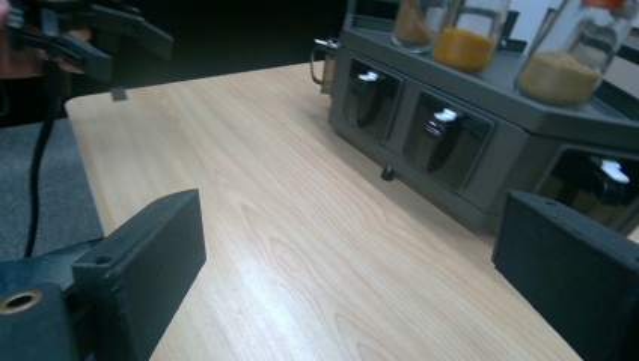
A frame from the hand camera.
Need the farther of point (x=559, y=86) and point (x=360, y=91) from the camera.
point (x=360, y=91)
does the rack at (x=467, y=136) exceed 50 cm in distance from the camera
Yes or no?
no
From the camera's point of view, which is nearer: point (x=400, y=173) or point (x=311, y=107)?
point (x=400, y=173)
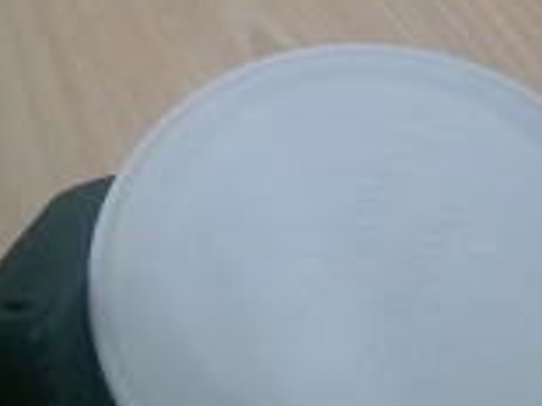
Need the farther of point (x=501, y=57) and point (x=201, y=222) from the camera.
point (x=501, y=57)
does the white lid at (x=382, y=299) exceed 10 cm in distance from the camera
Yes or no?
no
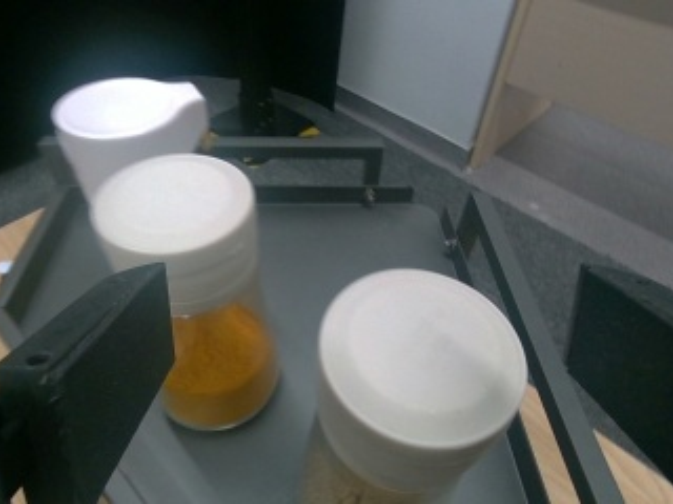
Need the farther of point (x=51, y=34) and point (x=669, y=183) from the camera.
point (x=669, y=183)
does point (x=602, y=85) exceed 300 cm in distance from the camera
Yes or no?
no
